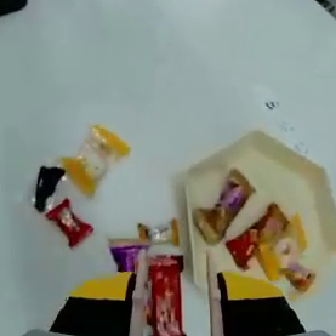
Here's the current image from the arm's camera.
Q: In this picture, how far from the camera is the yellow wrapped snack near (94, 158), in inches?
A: 10.4 inches
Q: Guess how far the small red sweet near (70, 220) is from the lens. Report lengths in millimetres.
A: 239 millimetres
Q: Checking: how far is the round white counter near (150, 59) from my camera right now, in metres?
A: 0.366 metres
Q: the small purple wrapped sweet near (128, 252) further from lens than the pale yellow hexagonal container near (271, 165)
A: No
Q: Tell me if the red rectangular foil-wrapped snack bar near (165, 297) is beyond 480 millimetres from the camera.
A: No
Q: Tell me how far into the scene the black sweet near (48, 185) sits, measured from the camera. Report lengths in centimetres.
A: 25.2 centimetres
